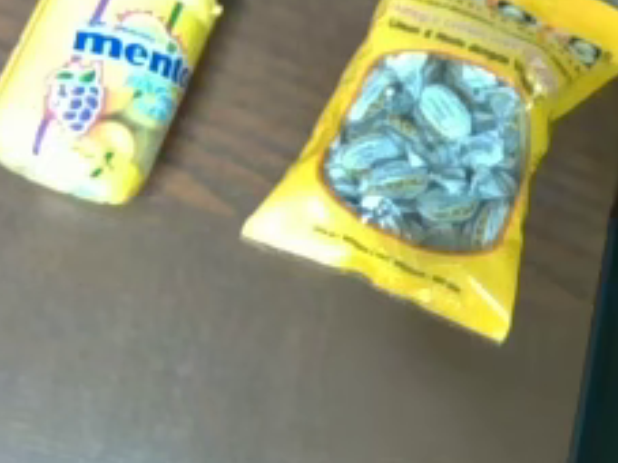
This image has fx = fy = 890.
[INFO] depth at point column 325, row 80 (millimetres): 395
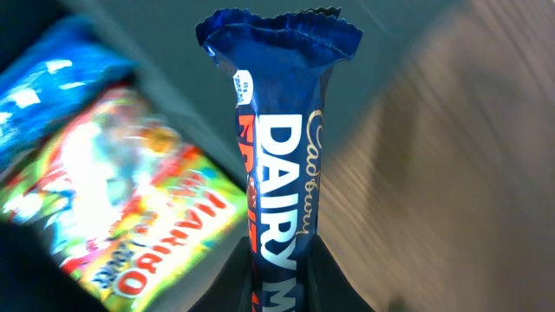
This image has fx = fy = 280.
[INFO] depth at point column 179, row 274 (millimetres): 220
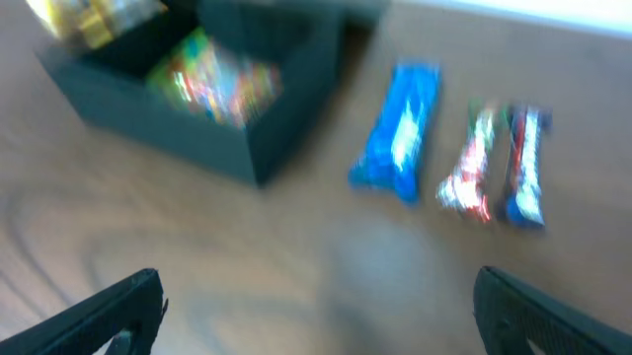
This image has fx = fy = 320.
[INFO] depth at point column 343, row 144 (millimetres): 306
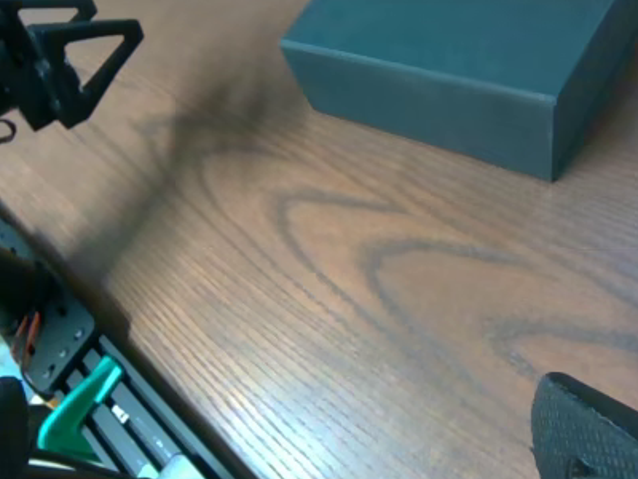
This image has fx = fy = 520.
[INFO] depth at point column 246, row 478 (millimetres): 331
